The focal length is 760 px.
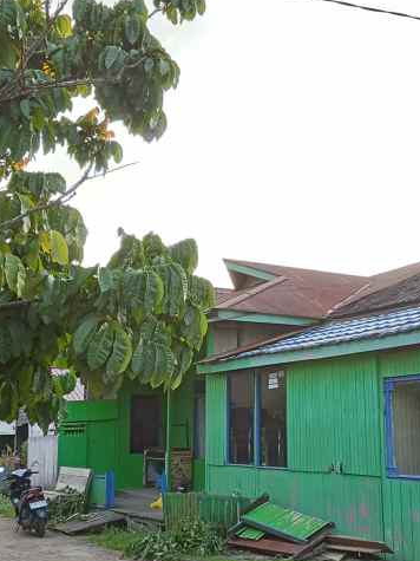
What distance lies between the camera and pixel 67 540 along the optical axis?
1332cm

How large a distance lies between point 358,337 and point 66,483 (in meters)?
9.10

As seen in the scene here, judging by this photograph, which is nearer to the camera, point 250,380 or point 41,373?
point 41,373

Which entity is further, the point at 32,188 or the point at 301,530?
the point at 301,530

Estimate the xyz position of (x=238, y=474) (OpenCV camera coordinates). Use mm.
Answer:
(495, 3324, 12822)

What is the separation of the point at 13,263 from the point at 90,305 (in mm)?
507

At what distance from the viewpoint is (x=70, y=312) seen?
433 cm

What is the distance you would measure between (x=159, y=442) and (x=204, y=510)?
7.24 m

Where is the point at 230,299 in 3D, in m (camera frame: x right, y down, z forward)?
(0.42, 0.38, 15.20)

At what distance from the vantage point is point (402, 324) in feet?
32.4

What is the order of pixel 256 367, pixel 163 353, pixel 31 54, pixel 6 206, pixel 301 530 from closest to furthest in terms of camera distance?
pixel 163 353 → pixel 6 206 → pixel 31 54 → pixel 301 530 → pixel 256 367

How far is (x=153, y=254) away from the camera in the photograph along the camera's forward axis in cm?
434

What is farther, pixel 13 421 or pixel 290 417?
pixel 290 417

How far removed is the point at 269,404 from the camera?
1289 cm

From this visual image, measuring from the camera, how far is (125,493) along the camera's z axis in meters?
16.9

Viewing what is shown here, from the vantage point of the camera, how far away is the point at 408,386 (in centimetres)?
985

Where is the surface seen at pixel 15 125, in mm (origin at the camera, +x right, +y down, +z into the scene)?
(-1396, -1107, 5612)

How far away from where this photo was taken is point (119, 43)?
19.4 feet

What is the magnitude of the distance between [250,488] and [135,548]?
7.42 ft

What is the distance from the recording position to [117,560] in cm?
1101

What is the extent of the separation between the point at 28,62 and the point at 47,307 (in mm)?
2553

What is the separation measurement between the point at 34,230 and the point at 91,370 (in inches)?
45.6

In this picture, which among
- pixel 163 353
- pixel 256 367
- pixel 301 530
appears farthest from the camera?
pixel 256 367
